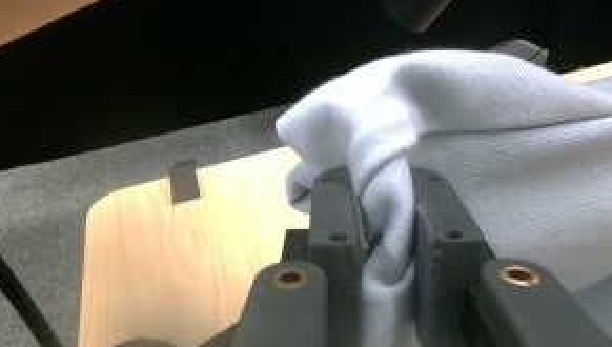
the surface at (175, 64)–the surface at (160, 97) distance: 0.12 m
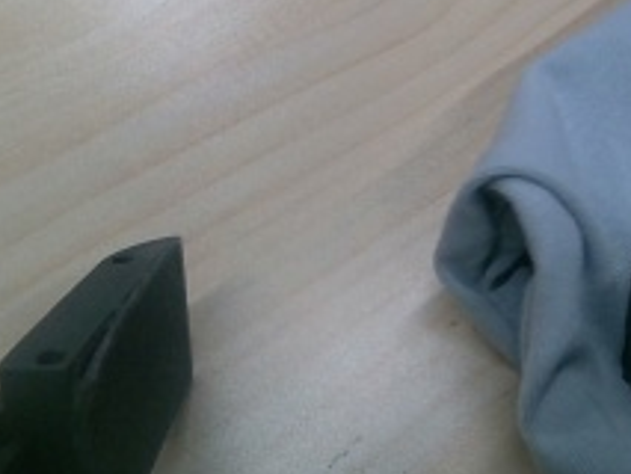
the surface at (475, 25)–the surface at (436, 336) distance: 0.08 m
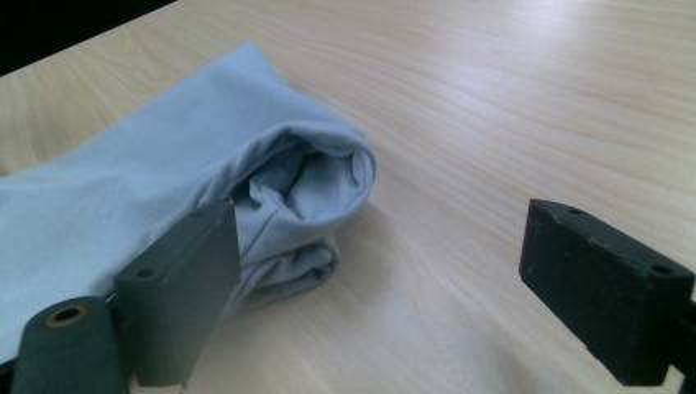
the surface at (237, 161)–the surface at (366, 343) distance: 0.08 m
